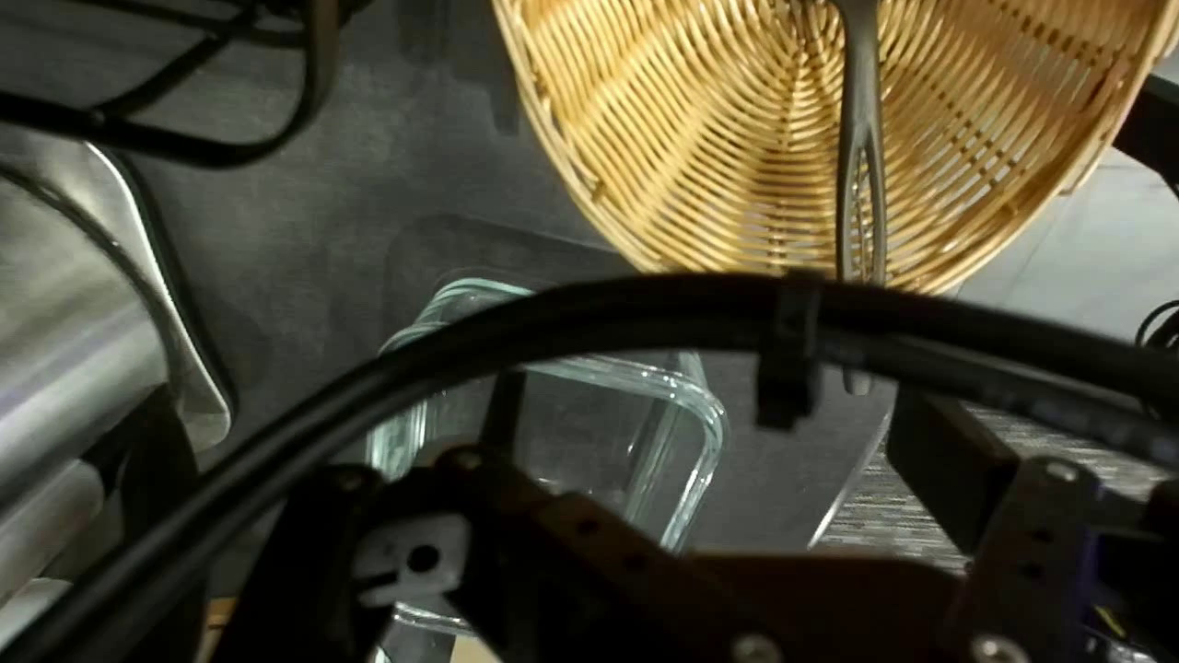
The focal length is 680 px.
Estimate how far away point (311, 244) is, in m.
0.276
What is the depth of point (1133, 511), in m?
0.115
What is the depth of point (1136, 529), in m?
0.111
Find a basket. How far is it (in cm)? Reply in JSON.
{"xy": [699, 176], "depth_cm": 21.9}
